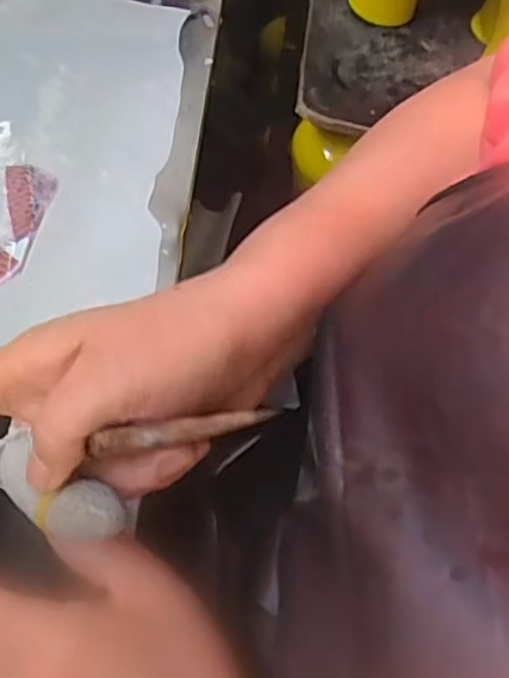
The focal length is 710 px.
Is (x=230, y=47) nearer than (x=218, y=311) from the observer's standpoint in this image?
No

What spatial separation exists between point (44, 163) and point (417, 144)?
0.834ft

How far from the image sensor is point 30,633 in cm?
25.0

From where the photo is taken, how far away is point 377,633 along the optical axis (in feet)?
0.76

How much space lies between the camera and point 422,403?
0.23 meters

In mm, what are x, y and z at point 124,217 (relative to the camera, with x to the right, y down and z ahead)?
(-88, -83, 463)

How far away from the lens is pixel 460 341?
22.6 centimetres

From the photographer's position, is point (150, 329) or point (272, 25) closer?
point (150, 329)

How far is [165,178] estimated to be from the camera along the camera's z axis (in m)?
0.48

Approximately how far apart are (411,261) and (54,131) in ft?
1.03

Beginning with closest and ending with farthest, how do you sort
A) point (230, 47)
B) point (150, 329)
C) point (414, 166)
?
point (150, 329) → point (414, 166) → point (230, 47)

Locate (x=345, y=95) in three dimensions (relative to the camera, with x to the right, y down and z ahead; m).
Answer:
(0.085, -0.236, 0.677)

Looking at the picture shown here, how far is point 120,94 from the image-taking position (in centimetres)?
50.9

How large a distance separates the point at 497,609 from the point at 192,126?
39.5 cm

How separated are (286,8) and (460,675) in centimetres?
120.4

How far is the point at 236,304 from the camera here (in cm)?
26.7

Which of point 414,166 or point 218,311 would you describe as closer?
point 218,311

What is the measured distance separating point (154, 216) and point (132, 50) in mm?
168

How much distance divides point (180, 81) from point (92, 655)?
41.5 cm

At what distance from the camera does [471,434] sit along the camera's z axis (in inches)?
8.60

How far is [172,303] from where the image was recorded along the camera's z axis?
0.26 meters

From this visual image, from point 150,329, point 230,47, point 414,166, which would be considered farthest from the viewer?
point 230,47

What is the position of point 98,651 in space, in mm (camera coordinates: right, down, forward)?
(-55, 104, 255)
